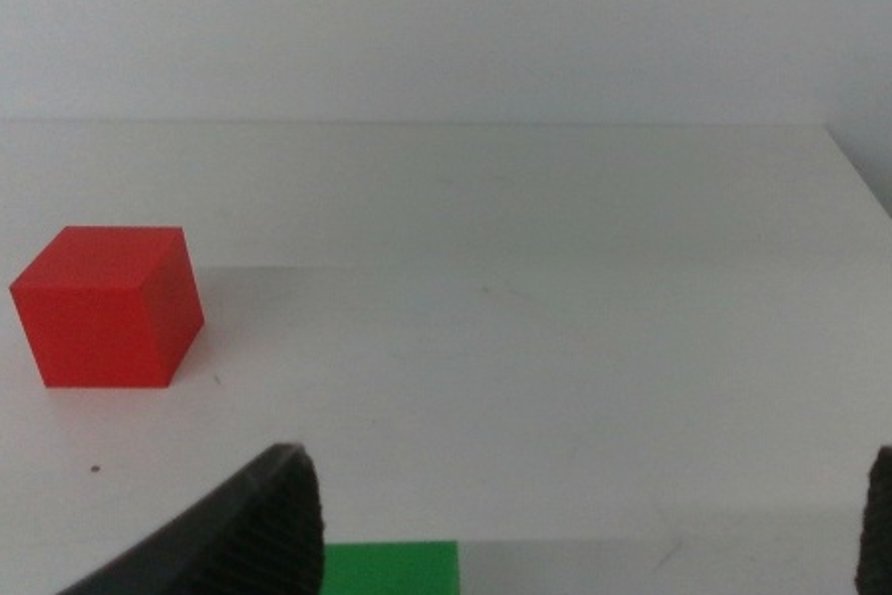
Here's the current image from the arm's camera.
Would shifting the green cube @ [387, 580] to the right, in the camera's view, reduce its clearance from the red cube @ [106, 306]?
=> No
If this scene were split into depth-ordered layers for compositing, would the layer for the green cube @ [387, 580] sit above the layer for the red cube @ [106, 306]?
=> Yes
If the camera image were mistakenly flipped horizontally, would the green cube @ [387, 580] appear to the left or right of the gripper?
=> Right
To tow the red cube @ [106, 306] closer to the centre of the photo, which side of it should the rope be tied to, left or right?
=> Right
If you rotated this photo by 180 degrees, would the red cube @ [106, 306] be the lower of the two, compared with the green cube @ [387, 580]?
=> Yes
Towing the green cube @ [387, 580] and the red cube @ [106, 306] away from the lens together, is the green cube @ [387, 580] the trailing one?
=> Yes
